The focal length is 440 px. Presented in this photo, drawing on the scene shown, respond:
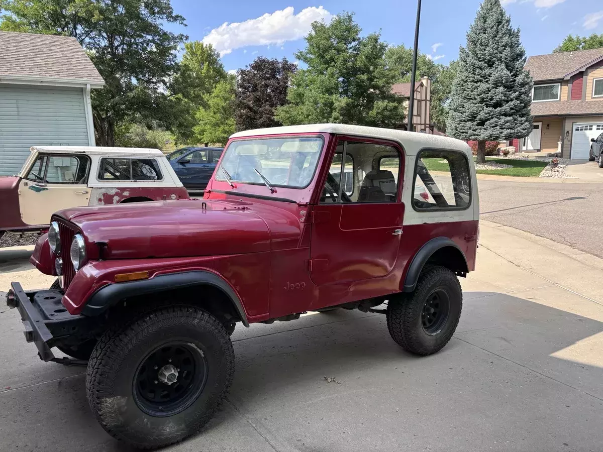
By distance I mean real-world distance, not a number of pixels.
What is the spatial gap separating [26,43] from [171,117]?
7443 millimetres

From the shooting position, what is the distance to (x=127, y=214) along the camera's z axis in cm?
272

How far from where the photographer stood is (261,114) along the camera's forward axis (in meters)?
34.7

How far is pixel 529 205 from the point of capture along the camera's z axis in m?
13.2

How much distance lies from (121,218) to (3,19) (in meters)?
26.3

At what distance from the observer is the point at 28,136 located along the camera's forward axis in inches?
531

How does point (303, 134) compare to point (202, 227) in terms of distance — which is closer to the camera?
point (202, 227)

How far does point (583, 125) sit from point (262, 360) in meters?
32.0

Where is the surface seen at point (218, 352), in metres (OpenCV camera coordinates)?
(-0.52, 0.79, 2.72)

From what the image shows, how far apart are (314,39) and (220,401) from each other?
2450 cm

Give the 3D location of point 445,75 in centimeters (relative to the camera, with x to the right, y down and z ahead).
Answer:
(1916, -2003, 5825)

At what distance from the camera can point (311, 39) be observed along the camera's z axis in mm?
24719

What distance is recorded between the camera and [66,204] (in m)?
7.16

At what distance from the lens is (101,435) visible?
273cm

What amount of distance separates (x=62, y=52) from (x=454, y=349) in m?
16.0

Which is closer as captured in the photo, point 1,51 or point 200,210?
point 200,210

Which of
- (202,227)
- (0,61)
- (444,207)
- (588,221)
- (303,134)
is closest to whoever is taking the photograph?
(202,227)

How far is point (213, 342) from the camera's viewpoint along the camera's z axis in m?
2.68

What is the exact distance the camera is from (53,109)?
13656 millimetres

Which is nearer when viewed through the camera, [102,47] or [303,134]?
[303,134]

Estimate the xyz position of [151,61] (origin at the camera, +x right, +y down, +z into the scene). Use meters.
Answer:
(-7.46, -8.22, 21.78)

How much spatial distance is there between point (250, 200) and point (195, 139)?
131ft

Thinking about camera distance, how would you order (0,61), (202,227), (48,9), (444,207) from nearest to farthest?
1. (202,227)
2. (444,207)
3. (0,61)
4. (48,9)
